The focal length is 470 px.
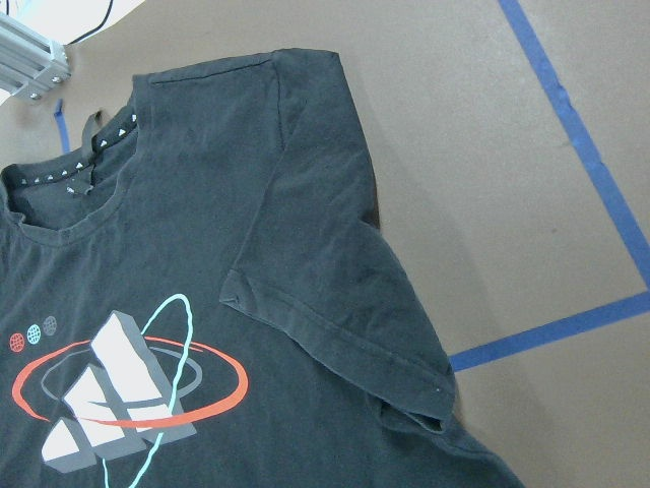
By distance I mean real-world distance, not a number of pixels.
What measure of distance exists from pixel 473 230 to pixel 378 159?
0.082m

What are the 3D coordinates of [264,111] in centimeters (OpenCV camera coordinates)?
(-4.8, -10.2, 36.5)

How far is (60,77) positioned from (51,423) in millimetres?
327

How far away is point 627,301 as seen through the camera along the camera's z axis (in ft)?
0.813

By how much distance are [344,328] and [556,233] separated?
13.3 centimetres

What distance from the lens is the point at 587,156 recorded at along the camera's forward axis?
26.8 centimetres

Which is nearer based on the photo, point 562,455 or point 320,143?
point 562,455

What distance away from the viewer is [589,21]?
0.918 feet

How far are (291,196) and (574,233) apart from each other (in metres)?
0.180

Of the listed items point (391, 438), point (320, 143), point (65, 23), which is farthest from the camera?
point (65, 23)

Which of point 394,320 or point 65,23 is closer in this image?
point 394,320

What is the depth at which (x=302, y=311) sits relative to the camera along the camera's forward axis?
1.008 ft

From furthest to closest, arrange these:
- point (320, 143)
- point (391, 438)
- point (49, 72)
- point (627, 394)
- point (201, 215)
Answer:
point (49, 72)
point (201, 215)
point (320, 143)
point (391, 438)
point (627, 394)

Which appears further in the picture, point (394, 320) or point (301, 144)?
point (301, 144)

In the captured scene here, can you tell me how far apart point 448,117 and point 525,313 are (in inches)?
5.22

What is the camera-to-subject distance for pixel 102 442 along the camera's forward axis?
14.84 inches

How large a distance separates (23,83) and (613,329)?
537mm

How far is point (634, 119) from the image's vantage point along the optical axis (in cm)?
26.1

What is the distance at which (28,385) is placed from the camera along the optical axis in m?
0.422

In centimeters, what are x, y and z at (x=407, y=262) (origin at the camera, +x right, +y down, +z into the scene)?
(5.2, 1.3, 30.2)

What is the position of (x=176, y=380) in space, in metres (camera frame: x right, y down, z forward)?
(-0.114, 0.105, 0.356)

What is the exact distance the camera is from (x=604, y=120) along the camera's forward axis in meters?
0.267

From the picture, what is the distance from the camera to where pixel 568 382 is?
0.252 meters
